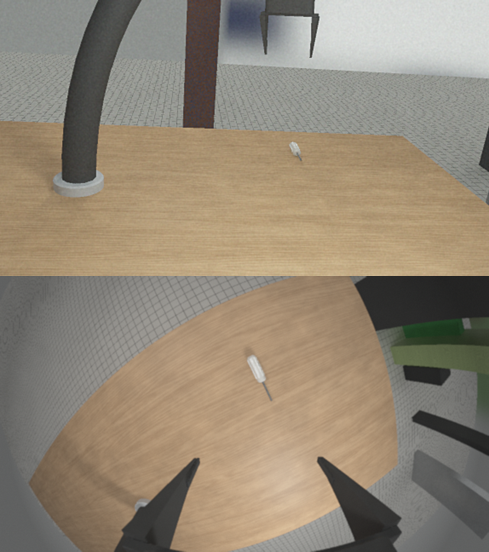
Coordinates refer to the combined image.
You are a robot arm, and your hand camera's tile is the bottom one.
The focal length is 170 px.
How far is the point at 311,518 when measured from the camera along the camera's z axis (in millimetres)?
462

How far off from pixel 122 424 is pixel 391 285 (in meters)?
1.230

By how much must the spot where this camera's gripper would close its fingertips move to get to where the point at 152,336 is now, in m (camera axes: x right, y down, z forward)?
(-0.585, -0.514, 0.780)

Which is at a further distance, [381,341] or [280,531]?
[381,341]

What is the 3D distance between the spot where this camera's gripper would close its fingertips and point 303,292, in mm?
376

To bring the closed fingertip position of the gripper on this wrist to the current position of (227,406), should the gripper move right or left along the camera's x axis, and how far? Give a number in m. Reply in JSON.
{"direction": "left", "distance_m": 0.046}

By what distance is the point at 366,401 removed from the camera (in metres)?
0.379

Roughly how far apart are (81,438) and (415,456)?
2560 mm

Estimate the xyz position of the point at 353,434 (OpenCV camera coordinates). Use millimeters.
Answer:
(290, 54, 398)

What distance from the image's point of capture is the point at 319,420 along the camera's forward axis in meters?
0.383

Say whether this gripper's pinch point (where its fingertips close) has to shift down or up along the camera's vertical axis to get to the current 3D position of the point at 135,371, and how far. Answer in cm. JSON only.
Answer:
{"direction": "up", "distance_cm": 13.1}

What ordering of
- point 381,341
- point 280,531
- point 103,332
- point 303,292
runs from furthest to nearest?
point 381,341 > point 103,332 > point 280,531 > point 303,292

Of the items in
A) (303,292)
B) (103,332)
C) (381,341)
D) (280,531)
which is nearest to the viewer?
(303,292)

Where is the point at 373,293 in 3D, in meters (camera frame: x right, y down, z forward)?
(0.721, -0.670, 0.625)

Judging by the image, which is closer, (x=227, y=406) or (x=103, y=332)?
(x=227, y=406)

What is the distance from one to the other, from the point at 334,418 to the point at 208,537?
522mm

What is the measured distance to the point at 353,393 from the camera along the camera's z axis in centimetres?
37.1

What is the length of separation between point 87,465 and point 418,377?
6.634ft

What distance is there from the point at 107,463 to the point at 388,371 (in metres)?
1.741

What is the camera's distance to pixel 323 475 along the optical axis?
0.421m

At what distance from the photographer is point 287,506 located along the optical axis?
0.441m

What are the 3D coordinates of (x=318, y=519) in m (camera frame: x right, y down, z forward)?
(0.699, 0.985, 1.331)

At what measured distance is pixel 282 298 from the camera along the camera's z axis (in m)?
0.314

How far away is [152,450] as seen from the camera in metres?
0.382

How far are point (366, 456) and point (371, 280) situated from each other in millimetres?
922

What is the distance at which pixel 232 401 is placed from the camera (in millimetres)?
363
